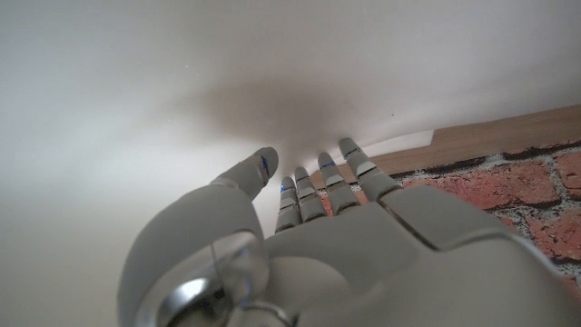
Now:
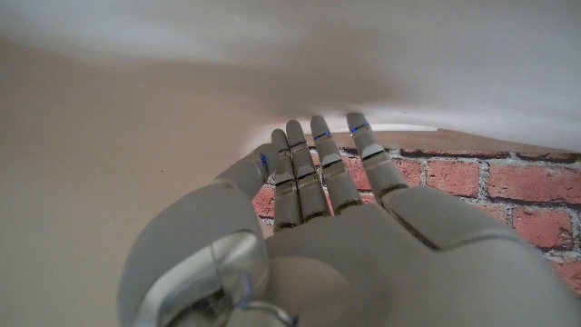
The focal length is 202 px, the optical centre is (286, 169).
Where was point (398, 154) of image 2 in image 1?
[501, 160]
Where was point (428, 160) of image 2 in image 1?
[552, 157]
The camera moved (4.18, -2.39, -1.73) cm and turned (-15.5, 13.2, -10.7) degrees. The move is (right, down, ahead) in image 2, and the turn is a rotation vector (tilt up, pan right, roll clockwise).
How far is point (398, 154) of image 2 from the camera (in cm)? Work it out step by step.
In image 1: (501, 160)
Lens distortion: small
With the camera's turn undone = (501, 160) rotated by (15.5, -13.2, 10.7) degrees = (426, 141)
Parallax in x = 426 − 398 = 28 px
Pixels from centre = 426 − 286 = 140 px
Depth = (focal length × move right − pixels from centre × move ahead) ÷ parallax = (202 × 4.18 − 140 × (-1.73)) ÷ 28 = (844.36 − (-242.2)) ÷ 28 = 1086.56 ÷ 28 = 38.8 cm
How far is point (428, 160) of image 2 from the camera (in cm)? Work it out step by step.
In image 1: (552, 157)
Lens distortion: small
With the camera's turn undone = (552, 157) rotated by (15.5, -13.2, 10.7) degrees = (459, 146)
Parallax in x = 459 − 428 = 31 px
Pixels from centre = 459 − 286 = 173 px
Depth = (focal length × move right − pixels from centre × move ahead) ÷ parallax = (202 × 4.18 − 173 × (-1.73)) ÷ 31 = (844.36 − (-299.29)) ÷ 31 = 1143.65 ÷ 31 = 36.9 cm
